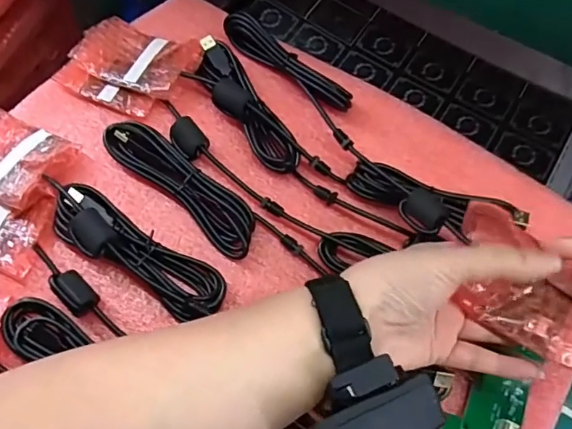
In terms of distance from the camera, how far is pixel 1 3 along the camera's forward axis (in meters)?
0.599

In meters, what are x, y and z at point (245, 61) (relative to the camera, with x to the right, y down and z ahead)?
(-0.039, -0.147, 0.487)

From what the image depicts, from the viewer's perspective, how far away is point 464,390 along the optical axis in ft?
1.236

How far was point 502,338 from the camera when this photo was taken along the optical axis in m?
0.327

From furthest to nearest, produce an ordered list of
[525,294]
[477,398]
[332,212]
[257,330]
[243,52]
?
1. [243,52]
2. [332,212]
3. [477,398]
4. [525,294]
5. [257,330]

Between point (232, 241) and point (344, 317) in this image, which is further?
point (232, 241)

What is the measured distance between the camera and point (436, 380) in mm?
355

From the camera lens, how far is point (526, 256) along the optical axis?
0.288 metres

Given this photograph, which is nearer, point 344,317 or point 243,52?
point 344,317

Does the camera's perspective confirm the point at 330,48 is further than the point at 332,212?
Yes

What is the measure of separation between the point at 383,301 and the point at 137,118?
264 millimetres

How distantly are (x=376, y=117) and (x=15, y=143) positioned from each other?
1.028 ft

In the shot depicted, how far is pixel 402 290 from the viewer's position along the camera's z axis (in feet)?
0.945

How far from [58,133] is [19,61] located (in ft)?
1.033

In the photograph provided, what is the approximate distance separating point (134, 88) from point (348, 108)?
0.188m

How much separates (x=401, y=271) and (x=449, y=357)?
3.13 inches

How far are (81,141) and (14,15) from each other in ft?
1.066

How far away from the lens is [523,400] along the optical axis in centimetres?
37.9

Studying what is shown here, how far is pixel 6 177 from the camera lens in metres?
0.378

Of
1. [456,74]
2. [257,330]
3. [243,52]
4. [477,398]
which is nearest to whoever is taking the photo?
[257,330]

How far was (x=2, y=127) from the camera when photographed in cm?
40.1

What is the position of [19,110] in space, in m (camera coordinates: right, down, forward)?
(-0.227, -0.089, 0.423)

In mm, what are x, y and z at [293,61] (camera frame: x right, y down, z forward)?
(6, -139, 460)
